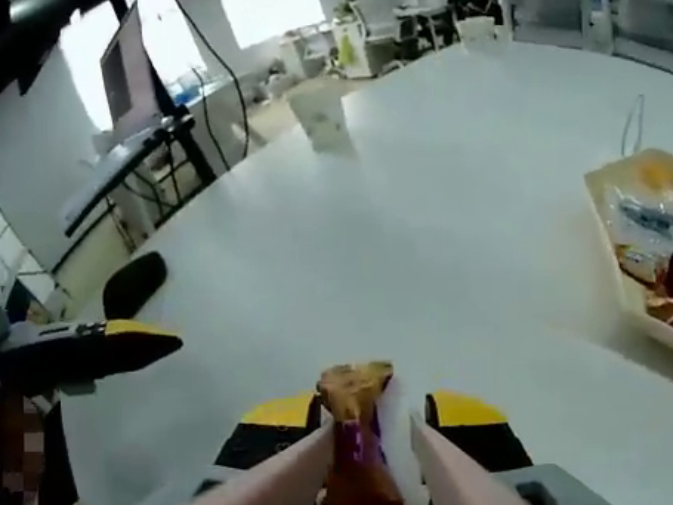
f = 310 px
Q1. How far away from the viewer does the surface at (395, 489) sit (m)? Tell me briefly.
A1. Roughly 0.109 m from the viewpoint.

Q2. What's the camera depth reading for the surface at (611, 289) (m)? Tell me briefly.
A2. Approximately 0.137 m.

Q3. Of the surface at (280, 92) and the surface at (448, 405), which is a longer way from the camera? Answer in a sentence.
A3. That's the surface at (280, 92).

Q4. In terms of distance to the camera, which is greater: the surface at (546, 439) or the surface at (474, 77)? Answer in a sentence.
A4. The surface at (474, 77) is the farther one.

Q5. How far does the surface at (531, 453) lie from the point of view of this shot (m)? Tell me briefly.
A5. About 0.103 m from the camera.

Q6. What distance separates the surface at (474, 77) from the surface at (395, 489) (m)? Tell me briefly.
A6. ~0.572 m

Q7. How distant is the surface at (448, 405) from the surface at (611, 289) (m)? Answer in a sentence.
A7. The distance is about 0.144 m.

